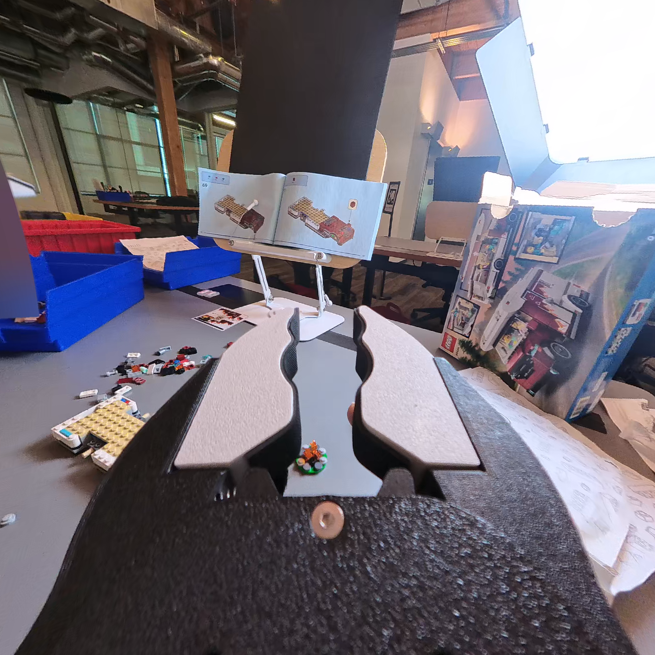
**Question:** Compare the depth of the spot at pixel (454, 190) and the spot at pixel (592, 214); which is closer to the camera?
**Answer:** The spot at pixel (592, 214)

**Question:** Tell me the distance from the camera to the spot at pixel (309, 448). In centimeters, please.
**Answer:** 28.5 centimetres

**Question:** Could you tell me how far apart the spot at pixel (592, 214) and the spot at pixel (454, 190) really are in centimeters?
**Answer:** 137.8 centimetres

